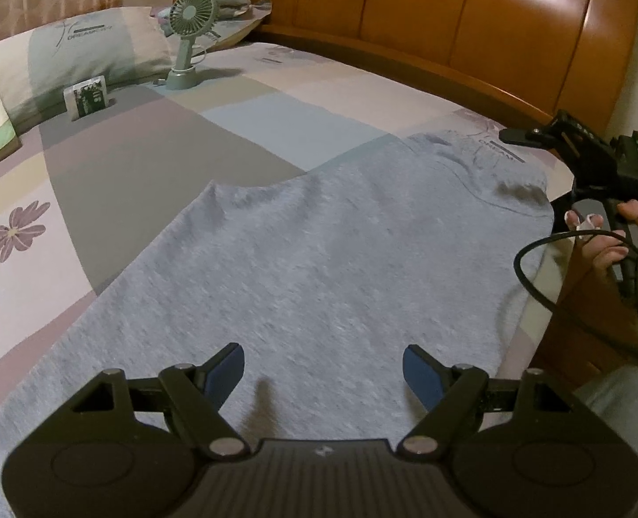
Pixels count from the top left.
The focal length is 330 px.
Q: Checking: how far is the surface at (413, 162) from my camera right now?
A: 347 millimetres
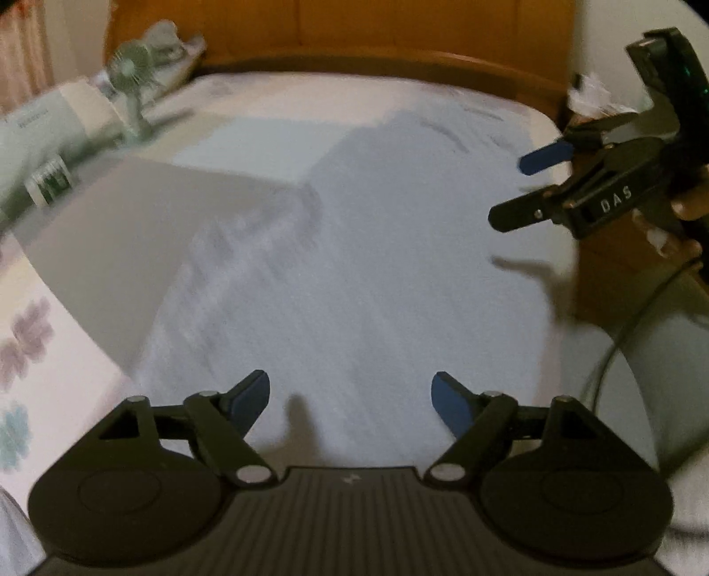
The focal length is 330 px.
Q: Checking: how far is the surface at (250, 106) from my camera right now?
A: 541 millimetres
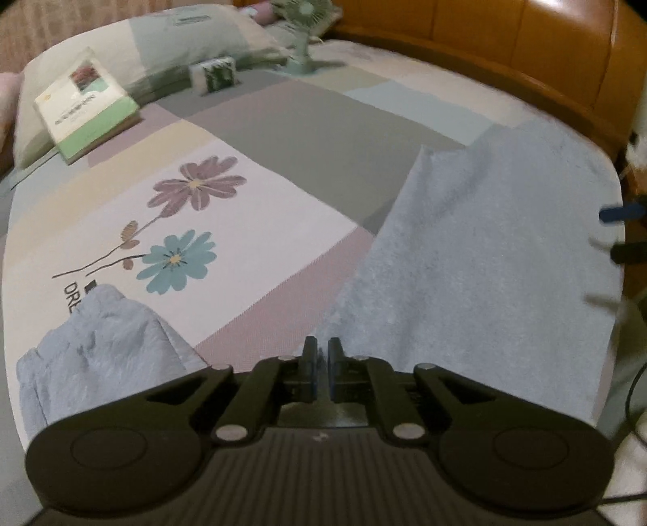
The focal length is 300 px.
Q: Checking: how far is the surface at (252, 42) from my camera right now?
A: 537 millimetres
